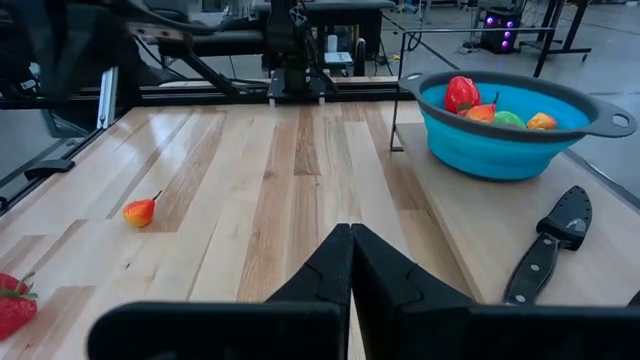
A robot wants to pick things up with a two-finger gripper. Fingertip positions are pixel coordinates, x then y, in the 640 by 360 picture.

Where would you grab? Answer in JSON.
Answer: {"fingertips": [[117, 228], [166, 209]]}

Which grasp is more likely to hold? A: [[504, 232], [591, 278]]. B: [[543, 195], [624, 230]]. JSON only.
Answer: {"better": "A", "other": "off_balance"}

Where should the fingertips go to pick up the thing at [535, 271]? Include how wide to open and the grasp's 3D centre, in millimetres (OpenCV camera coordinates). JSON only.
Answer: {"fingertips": [[521, 225], [592, 256]], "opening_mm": 57, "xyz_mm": [209, 52, 289]}

